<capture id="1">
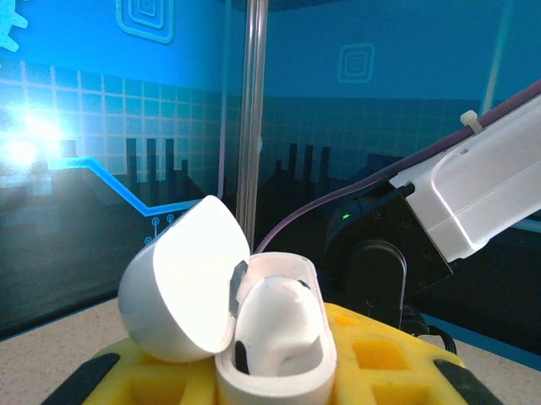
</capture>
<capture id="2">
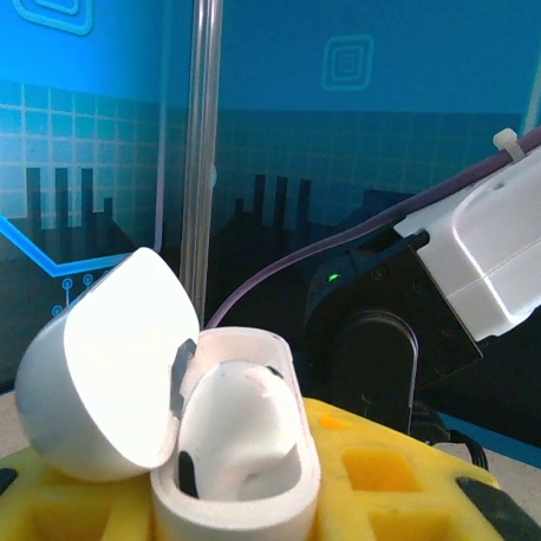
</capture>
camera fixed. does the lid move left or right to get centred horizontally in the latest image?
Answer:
Right.
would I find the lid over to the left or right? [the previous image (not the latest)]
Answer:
Left.
